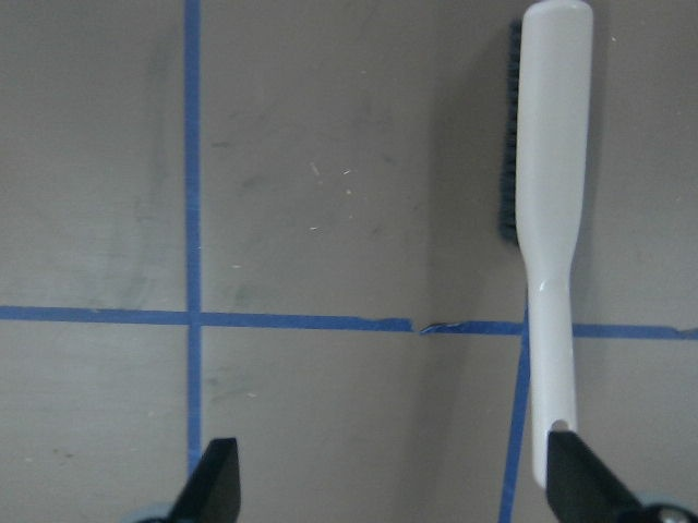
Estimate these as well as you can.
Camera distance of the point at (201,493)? 11.5 centimetres
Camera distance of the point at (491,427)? 37.6 centimetres
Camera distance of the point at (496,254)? 35.0 centimetres
